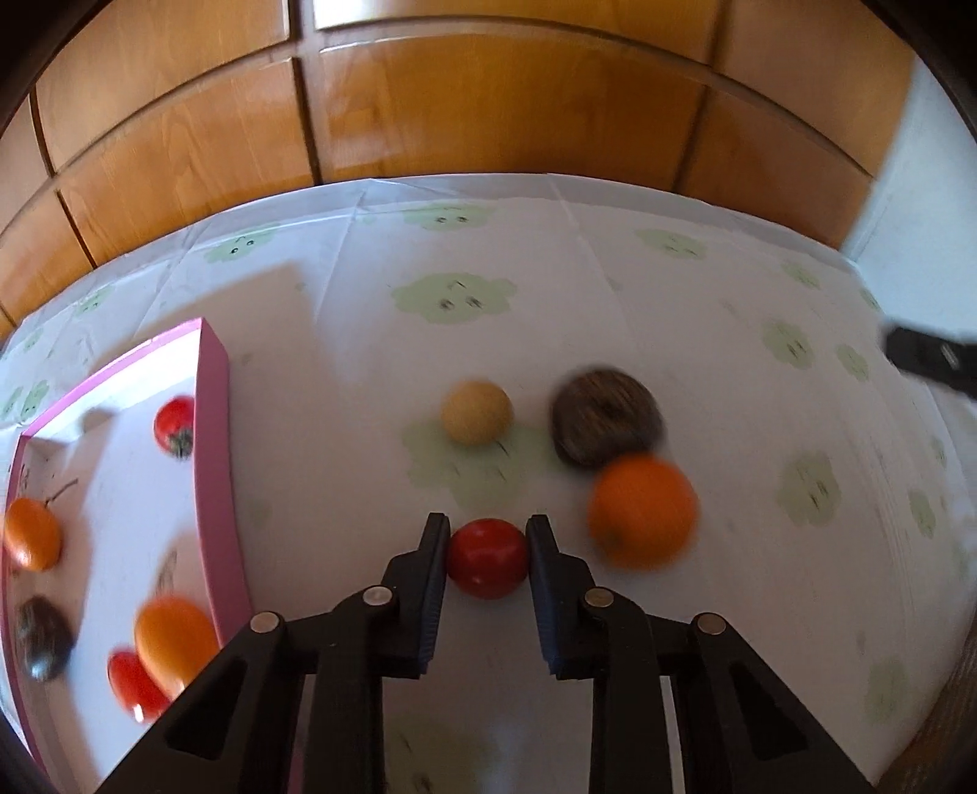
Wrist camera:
Query: Any idea how far the orange seen at (642, 512) is from the tan ball seen at (477, 411)? Roughly is fine.
Result: 7 centimetres
Query: From this photo, how wide is the tan ball? Roughly is fine.
Result: 3 centimetres
Query: How far into the scene is the pink tray, counting from the camera? Roughly is fine.
Result: 12 centimetres
Query: I need to know which of the dark wrinkled fruit and the orange is farther from the camera.
Result: the dark wrinkled fruit
Query: What is the distance between the camera and the tan ball? Roughly is fine.
Result: 14 centimetres
Query: Please tell me the depth of the tomato as seen from the camera. Roughly is fine.
Result: 10 centimetres
